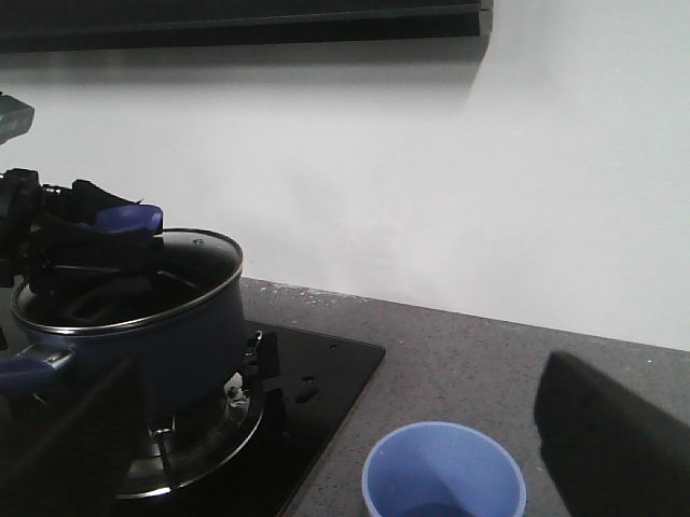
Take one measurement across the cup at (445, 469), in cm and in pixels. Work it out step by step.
Physical size ≈ 8.1 cm
Edge pixels: (363, 469), (519, 469)
Apparent size = 519 - 363 = 156 px
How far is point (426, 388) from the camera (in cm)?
49.6
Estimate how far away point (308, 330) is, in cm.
59.1
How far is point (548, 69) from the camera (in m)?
0.471
